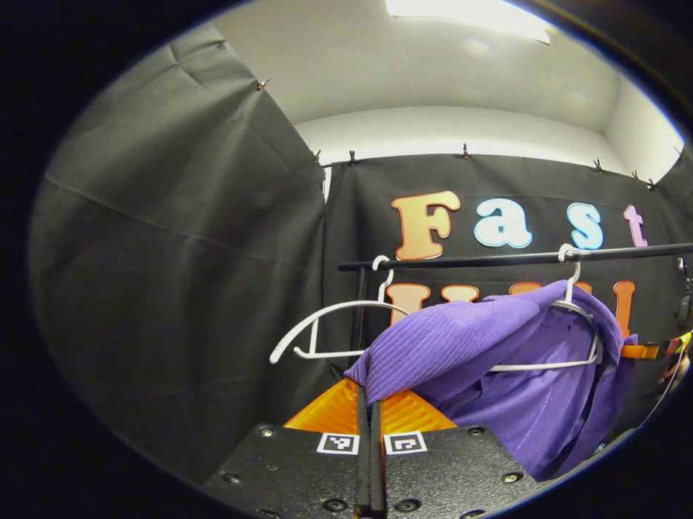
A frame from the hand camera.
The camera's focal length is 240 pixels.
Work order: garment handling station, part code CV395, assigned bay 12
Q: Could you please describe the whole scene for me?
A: A gripper with orange parts and black-and-white square markers is holding part of a purple garment near a black rail with white hangers. Behind it, black sheeting covers the walls and carries colourful letters, with the top row spelling "Fast". A pale ceiling with a bright light is visible above.
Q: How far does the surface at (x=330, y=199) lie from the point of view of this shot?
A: about 104.8 cm
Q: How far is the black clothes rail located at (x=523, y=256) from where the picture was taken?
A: about 25.2 cm
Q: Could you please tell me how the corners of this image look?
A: The corners are dark, as the wide-angle view is surrounded by a rounded black border.
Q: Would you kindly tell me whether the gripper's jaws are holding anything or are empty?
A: The jaws are closed on part of a purple knitted garment.
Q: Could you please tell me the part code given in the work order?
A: The part code given in the work order is CV395.
